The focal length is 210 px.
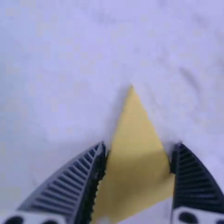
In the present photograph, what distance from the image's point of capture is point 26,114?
0.13m

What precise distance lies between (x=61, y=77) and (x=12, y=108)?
3.7 centimetres

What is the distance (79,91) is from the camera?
0.384ft

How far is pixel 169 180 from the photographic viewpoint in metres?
0.12

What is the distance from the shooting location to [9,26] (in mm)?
111

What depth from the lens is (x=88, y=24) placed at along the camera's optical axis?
0.345 feet

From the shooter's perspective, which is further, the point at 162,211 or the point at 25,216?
the point at 162,211

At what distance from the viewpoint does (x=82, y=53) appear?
0.361 ft

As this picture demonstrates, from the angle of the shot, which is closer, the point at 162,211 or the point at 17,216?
the point at 17,216

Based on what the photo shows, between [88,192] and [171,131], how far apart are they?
56 millimetres

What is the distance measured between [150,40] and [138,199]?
0.09 metres

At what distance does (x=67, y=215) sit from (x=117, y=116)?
57mm

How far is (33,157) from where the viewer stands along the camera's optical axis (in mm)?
136

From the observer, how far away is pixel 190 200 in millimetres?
83

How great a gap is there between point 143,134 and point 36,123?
6.4 centimetres

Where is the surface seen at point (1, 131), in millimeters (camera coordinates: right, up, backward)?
(-68, -12, -133)

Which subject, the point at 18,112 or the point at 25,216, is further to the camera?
the point at 18,112

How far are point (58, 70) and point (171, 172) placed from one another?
0.08 metres

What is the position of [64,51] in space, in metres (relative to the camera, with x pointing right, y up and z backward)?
(-0.025, 0.032, -0.111)

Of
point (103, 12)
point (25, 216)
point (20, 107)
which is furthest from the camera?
point (20, 107)

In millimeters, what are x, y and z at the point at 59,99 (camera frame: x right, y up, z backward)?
(-29, 7, -120)

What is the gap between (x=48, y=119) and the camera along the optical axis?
126mm

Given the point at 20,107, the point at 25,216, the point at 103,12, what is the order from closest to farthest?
1. the point at 25,216
2. the point at 103,12
3. the point at 20,107
